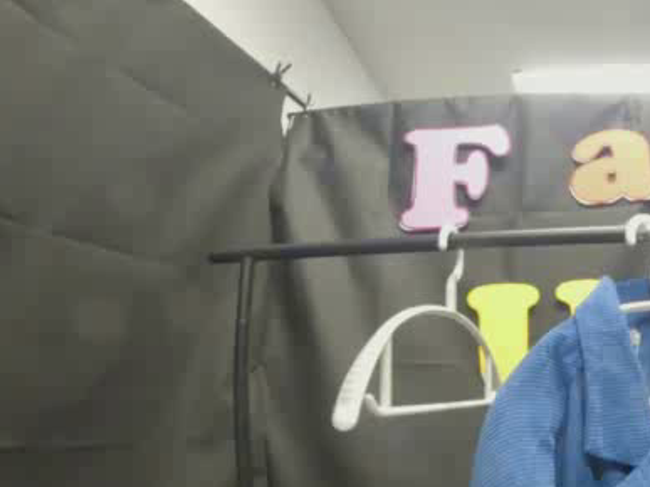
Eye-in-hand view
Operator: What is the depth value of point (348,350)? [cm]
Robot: 120.7 centimeters
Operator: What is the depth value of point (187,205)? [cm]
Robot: 121.3 centimeters
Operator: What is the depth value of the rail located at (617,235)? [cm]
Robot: 43.8 centimeters
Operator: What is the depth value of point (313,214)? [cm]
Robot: 140.7 centimeters
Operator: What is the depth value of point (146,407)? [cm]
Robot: 100.1 centimeters
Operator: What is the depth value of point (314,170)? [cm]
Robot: 148.5 centimeters
